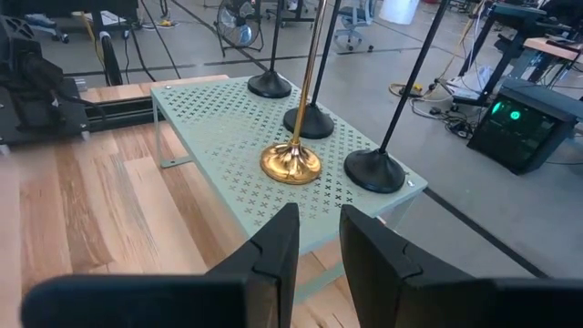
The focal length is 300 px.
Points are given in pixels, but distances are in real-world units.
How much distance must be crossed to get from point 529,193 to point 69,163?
2617 mm

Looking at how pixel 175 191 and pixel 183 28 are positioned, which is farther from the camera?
pixel 183 28

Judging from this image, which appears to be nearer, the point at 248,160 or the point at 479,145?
the point at 248,160

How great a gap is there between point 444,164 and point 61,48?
357.0cm

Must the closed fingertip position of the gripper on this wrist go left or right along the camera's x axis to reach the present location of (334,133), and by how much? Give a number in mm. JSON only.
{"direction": "right", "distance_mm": 46}

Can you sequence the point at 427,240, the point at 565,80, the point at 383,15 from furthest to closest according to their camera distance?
the point at 383,15, the point at 565,80, the point at 427,240

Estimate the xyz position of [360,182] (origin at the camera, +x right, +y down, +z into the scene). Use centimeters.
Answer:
(7.1, 1.8, 30.7)

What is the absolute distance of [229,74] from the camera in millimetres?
2893

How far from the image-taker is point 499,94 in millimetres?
2274

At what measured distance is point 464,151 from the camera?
2.409 m

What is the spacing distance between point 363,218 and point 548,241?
2242mm

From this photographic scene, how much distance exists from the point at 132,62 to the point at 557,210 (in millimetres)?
3620

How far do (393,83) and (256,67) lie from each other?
4.974 ft

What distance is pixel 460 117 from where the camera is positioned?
9.237 ft

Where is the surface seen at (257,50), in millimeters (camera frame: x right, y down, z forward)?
(-411, -1367, 3505)

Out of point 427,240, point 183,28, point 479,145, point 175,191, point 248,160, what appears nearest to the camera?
point 248,160

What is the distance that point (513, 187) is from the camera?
6.942ft

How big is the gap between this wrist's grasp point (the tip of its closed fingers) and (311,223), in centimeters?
15.4

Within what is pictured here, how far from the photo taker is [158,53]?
302.3cm

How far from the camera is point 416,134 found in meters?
2.503

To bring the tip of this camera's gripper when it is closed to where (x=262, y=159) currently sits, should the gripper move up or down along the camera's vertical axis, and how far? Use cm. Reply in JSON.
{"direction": "up", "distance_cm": 2.5}

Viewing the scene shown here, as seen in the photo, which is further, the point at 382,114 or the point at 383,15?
the point at 383,15

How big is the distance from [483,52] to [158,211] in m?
3.962

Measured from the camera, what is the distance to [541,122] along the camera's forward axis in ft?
6.881

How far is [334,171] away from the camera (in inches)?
12.78

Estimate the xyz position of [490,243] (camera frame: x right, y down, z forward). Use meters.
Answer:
(1.109, 0.435, 1.637)

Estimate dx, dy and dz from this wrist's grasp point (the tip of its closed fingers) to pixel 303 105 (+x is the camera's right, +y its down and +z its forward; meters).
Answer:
(0.001, -0.077, 0.176)
